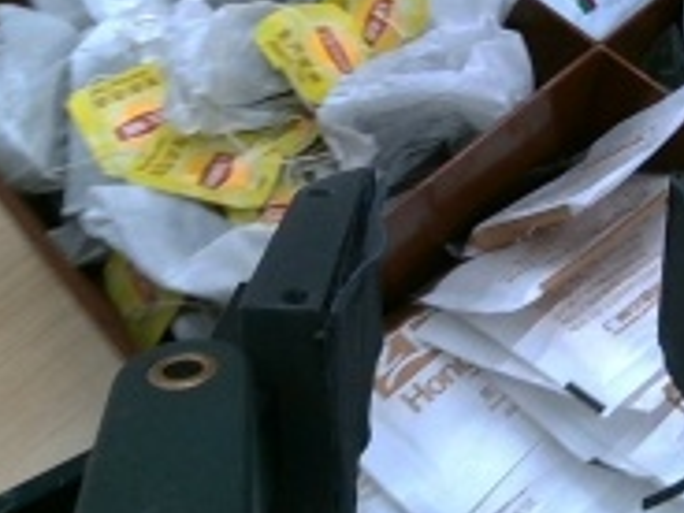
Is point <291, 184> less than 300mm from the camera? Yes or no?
Yes.

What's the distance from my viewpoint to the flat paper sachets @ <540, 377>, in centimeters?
Roughly 16.0cm.

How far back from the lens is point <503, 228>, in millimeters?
Roughly 181mm.

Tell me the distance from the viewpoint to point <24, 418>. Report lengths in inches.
Roughly 8.4in.

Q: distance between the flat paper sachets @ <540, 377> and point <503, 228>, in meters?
Roughly 0.037m.

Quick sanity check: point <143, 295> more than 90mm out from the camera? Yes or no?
Yes.

